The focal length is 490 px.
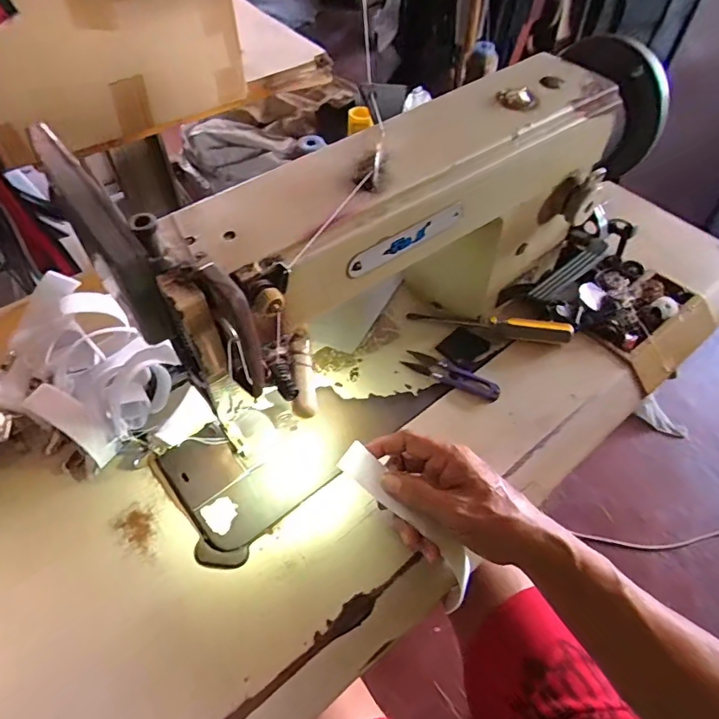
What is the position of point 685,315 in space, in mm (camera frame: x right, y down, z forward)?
(358, -48, 532)

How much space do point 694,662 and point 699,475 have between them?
1.16m

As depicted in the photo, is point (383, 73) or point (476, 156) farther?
point (383, 73)

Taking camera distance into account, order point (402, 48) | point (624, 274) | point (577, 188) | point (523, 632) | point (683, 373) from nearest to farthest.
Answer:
point (577, 188), point (523, 632), point (624, 274), point (402, 48), point (683, 373)

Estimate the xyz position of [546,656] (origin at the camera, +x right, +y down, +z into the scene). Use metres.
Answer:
(0.187, 0.297, 0.487)

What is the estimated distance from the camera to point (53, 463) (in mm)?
435

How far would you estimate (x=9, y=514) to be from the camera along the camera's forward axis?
39.6 centimetres

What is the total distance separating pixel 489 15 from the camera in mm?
806

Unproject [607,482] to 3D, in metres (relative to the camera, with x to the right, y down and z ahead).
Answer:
(0.638, 0.317, 1.249)

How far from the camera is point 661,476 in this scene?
1275 millimetres

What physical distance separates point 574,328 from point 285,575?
0.37 m

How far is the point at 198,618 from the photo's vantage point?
365 millimetres

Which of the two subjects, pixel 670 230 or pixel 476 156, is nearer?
pixel 476 156

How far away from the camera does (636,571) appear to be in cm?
112.0

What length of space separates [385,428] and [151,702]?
273 mm

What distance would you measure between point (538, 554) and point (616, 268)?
1.216 ft

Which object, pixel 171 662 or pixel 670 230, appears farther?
pixel 670 230

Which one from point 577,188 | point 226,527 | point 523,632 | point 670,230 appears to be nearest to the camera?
point 226,527

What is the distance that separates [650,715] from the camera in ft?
1.15

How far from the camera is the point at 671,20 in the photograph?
81.7 cm

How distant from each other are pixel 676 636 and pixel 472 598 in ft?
0.75

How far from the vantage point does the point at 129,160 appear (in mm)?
1046

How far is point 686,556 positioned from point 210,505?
1243 mm
